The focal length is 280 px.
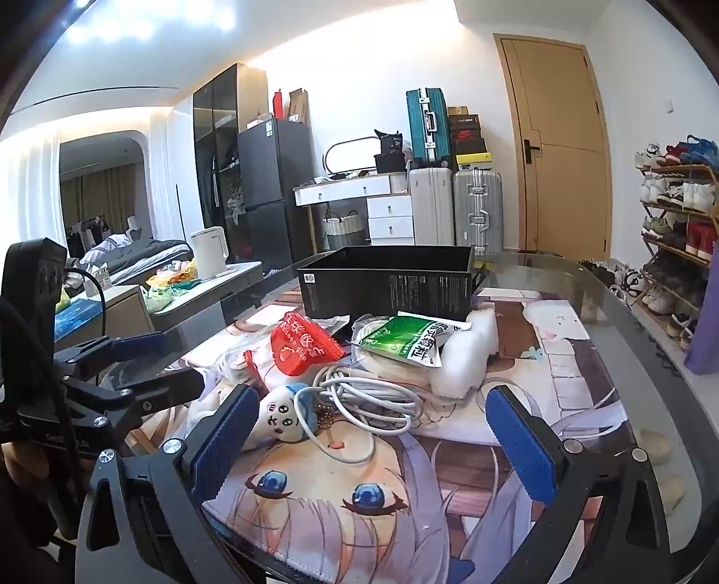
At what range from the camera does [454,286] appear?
22.8 cm

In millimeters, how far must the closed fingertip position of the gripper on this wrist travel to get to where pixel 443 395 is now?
69

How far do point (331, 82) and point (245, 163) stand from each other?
3.764 feet

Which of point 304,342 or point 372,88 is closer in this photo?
point 304,342

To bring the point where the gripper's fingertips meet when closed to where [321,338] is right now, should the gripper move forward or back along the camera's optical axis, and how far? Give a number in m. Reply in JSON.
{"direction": "forward", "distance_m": 0.052}

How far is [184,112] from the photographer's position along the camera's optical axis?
6.856 ft

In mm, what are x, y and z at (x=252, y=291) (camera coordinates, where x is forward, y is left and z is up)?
(489, 229, 37)

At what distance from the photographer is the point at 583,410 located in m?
0.15

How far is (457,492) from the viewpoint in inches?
4.67

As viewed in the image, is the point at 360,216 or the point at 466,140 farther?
the point at 360,216

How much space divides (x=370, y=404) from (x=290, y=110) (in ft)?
9.88

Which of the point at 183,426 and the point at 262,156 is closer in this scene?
the point at 183,426

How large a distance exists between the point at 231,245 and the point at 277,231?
817 millimetres

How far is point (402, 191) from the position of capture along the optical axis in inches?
74.09

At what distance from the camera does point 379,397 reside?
148 mm

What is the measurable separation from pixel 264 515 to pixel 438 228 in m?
1.96

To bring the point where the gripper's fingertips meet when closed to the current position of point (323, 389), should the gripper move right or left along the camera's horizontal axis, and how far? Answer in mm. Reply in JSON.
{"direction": "left", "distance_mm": 33}

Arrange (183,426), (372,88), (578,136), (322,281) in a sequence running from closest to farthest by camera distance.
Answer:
1. (183,426)
2. (322,281)
3. (578,136)
4. (372,88)

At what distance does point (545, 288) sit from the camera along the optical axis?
372 mm

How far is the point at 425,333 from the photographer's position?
0.20 meters

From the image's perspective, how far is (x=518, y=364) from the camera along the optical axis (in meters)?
0.21

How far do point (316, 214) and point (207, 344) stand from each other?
7.495ft

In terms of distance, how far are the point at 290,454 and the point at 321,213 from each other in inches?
98.60

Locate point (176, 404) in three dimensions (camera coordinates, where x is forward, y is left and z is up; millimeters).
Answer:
(115, 106, -50)

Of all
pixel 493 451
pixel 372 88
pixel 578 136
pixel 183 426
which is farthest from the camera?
pixel 372 88

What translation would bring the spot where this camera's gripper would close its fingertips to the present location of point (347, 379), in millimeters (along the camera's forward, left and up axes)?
(27, 16, -3)

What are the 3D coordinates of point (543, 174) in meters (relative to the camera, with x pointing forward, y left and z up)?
(1.774, -1.413, 1.136)
